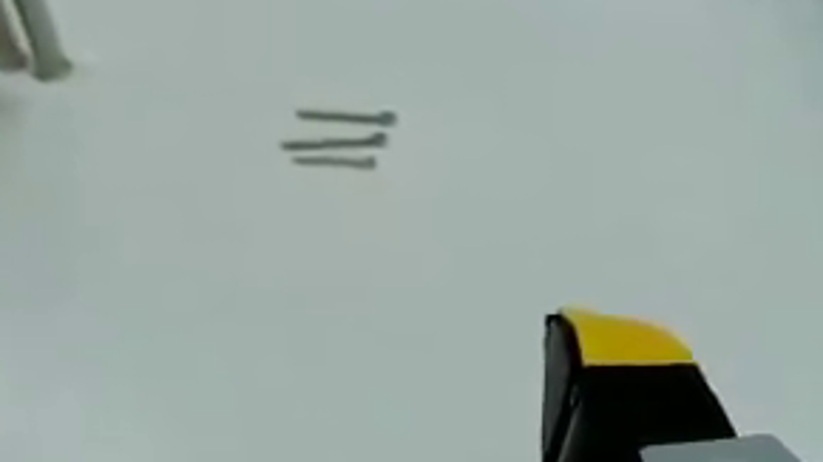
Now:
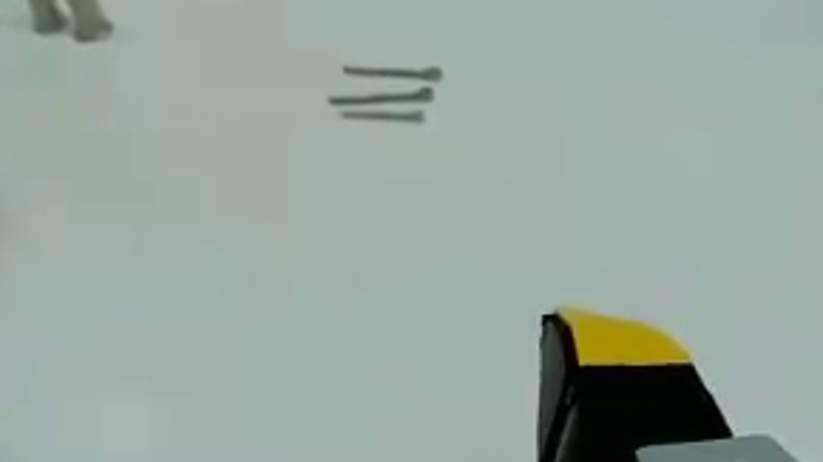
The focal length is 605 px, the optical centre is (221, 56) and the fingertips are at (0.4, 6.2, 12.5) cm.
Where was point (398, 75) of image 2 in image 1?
[352, 119]
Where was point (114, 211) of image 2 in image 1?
[71, 256]
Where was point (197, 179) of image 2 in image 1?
[151, 225]
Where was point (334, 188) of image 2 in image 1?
[286, 234]
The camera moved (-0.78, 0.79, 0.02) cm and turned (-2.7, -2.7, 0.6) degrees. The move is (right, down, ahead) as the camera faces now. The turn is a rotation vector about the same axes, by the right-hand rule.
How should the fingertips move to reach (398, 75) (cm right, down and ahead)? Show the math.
In image 1: (352, 119)
Lens distortion: too large to triangulate
Estimated depth ≈ 30.6 cm
Right of the camera ≈ 9.3 cm
Down from the camera ≈ 1.0 cm
Offset = (right, down, depth) − fingertips = (9.3, 1.0, 30.6) − (0.4, 6.2, 12.5) = (8.9, -5.2, 18.1) cm
Would closing now pinch that exact spot? no
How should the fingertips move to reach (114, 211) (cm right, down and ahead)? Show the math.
In image 1: (71, 256)
Lens distortion: too large to triangulate
Estimated depth ≈ 26.6 cm
Right of the camera ≈ -4.8 cm
Down from the camera ≈ 7.1 cm
Offset = (right, down, depth) − fingertips = (-4.8, 7.1, 26.6) − (0.4, 6.2, 12.5) = (-5.2, 0.9, 14.1) cm
Would closing now pinch that exact spot? no
